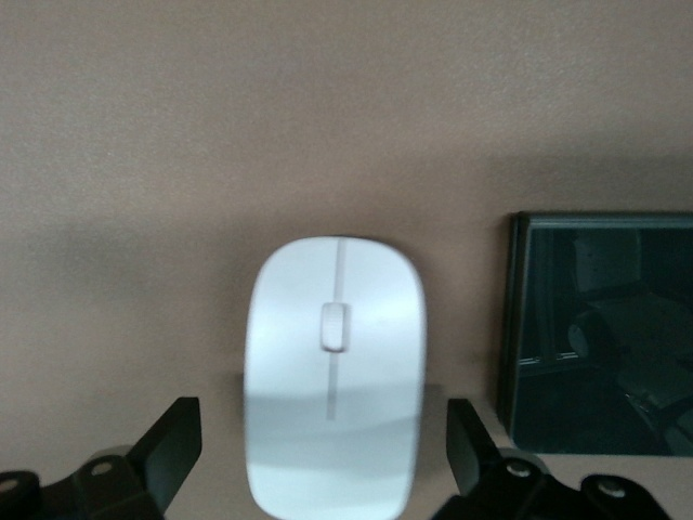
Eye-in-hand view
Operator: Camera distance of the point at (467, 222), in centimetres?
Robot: 14.1cm
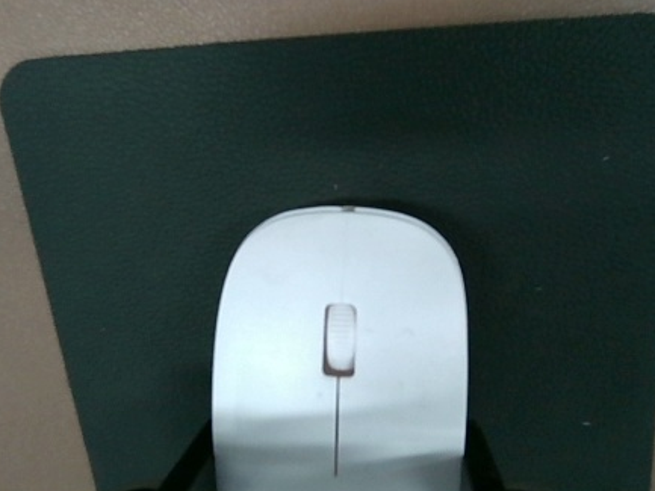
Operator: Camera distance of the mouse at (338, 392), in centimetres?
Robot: 11.9cm
